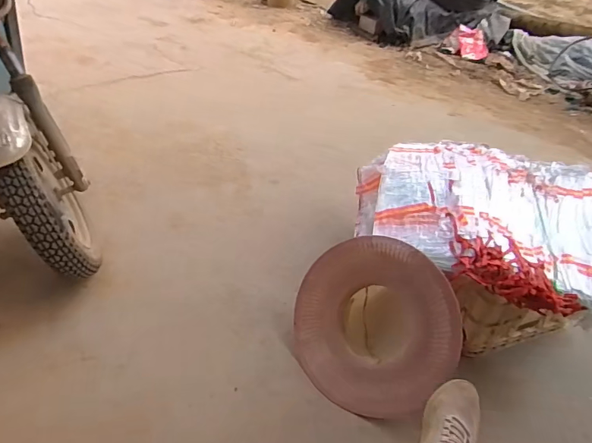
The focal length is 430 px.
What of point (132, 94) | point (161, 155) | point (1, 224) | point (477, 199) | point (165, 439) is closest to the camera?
point (165, 439)

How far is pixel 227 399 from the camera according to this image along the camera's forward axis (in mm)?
1015

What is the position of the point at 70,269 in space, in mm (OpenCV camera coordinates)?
(-541, 116, 1040)

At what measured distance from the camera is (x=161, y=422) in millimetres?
948

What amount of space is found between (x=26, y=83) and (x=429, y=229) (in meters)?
1.00

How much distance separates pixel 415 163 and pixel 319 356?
583 millimetres

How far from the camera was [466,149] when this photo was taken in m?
1.24

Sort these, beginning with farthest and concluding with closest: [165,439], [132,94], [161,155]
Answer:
[132,94], [161,155], [165,439]

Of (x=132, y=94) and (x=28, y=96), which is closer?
(x=28, y=96)

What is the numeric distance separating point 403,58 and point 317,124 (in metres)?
1.12

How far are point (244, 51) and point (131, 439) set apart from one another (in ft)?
7.23

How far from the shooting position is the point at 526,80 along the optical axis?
2283 millimetres

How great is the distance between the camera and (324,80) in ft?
7.52

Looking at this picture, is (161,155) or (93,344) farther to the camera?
(161,155)

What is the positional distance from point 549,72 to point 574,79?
14.0cm

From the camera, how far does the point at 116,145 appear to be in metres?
1.97

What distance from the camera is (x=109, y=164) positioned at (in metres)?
1.82

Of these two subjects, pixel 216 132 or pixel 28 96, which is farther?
pixel 216 132

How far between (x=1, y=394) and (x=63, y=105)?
1569mm

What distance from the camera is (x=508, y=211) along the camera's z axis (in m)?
0.98

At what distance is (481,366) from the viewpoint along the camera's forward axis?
96.4cm

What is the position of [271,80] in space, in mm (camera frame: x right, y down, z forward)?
(-127, -723, 2218)

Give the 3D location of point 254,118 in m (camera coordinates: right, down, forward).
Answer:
(-0.192, -0.477, 2.004)
